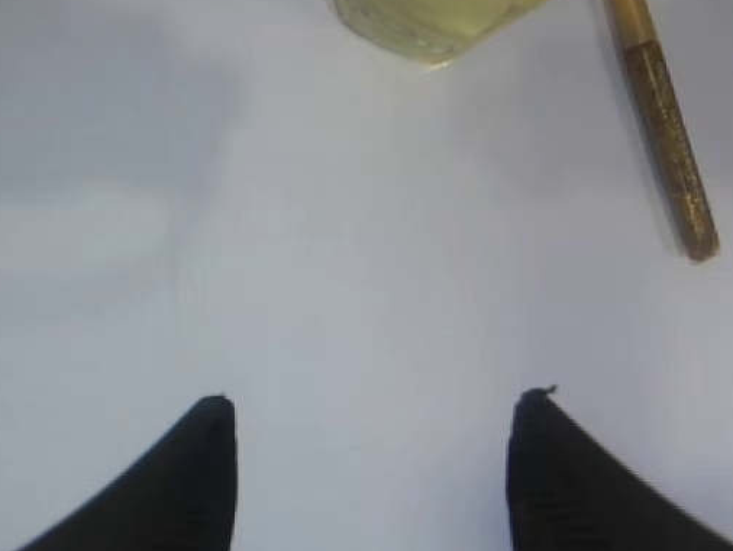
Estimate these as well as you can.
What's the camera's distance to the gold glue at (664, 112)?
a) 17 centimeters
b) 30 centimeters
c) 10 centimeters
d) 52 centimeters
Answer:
b) 30 centimeters
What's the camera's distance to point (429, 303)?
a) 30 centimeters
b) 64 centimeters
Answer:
a) 30 centimeters
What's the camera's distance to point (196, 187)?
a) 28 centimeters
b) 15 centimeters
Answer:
a) 28 centimeters
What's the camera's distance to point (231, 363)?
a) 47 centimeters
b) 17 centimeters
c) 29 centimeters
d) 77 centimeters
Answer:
c) 29 centimeters
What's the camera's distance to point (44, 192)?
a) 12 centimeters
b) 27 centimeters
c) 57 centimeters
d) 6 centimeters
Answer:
b) 27 centimeters
